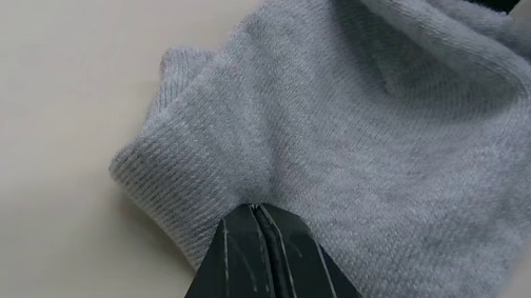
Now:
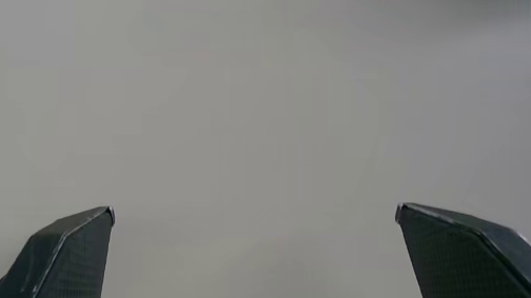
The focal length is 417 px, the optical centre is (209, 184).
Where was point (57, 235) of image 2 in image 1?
on the gripper
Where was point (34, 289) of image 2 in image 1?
on the gripper
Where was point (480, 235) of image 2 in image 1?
on the gripper
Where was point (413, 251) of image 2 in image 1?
on the gripper
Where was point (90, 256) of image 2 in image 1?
on the gripper
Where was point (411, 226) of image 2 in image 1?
on the gripper
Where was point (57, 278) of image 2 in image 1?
on the gripper
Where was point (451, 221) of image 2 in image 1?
on the gripper
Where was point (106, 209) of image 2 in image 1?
on the gripper
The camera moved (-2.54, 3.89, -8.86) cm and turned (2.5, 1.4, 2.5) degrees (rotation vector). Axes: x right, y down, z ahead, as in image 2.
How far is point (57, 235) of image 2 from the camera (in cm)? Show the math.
Match in image 1: it moves with the camera, so can't triangulate
Depth by eye ≈ 7.2 cm
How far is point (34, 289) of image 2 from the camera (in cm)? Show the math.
Match in image 1: it moves with the camera, so can't triangulate
Depth by eye ≈ 6.2 cm
